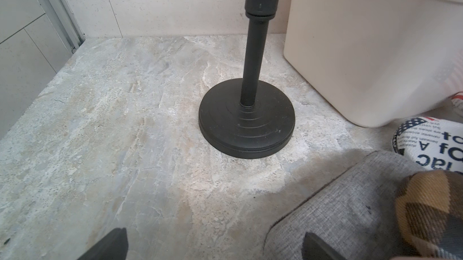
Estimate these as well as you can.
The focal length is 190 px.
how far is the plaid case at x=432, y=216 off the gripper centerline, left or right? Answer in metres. For the plaid case at x=432, y=216: 0.116 metres right.
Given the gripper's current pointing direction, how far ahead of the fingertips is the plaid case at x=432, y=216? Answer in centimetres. 0.8 centimetres from the fingertips.
